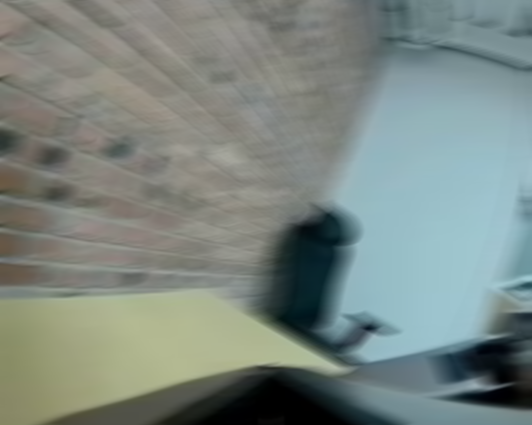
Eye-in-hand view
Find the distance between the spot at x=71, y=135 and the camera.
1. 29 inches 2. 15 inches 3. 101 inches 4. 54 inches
2
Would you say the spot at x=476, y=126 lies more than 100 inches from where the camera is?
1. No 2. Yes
1
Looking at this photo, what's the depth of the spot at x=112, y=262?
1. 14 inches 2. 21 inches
2
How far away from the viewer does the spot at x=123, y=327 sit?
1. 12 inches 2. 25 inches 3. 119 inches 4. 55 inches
1
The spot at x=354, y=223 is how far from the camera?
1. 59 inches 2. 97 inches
1
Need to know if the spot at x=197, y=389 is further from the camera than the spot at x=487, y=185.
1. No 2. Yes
1
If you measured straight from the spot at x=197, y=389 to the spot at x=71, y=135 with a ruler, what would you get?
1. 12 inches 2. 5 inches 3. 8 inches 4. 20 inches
4
